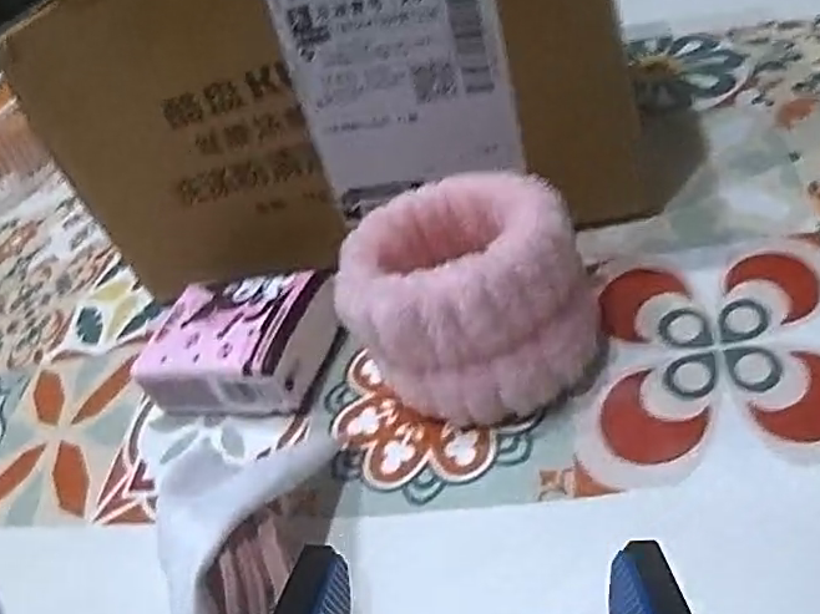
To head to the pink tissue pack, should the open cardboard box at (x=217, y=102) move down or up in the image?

down

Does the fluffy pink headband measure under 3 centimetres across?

no

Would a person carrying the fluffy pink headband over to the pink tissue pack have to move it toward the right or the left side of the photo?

left

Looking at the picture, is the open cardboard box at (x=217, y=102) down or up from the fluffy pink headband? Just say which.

up

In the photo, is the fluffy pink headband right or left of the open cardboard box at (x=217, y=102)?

right

